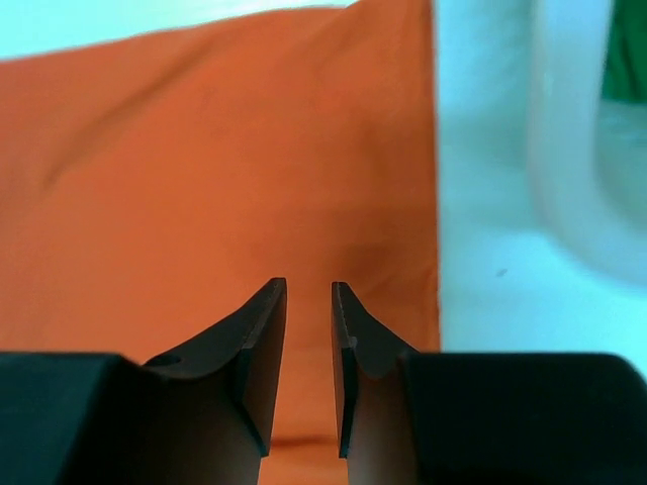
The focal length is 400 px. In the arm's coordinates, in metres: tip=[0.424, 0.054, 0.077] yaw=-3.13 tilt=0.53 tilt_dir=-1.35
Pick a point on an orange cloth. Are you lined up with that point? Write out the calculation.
Orange cloth: pixel (187, 166)
Spot straight below the gripper: (325, 239)
Offset right in the image: about -0.070 m
Offset up in the image: about 0.036 m
Image right, in the arm's axes = (cos(yaw), sin(yaw)) = (cos(-3.13), sin(-3.13)) = (-1.000, -0.012)
Image up, in the arm's axes = (-sin(yaw), cos(yaw)) = (0.012, -1.000)
Move = offset right * image right + offset up * image up = -0.070 * (-1.000, -0.012) + 0.036 * (0.012, -1.000) = (0.070, -0.035) m
New position = tip + move = (0.424, 0.054) + (0.070, -0.035) = (0.494, 0.019) m
Distance to move = sqrt(0.070^2 + (-0.035)^2) = 0.078 m
Lined up (within 0.02 m)? 0.078 >= 0.02, so no
